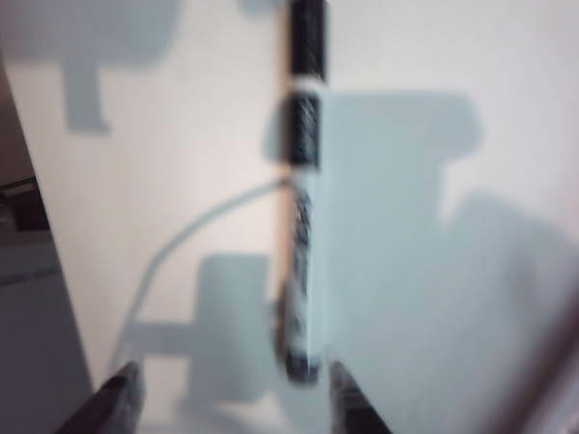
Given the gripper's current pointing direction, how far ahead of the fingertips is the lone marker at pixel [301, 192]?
Looks like 9 cm.
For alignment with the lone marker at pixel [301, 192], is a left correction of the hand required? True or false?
False
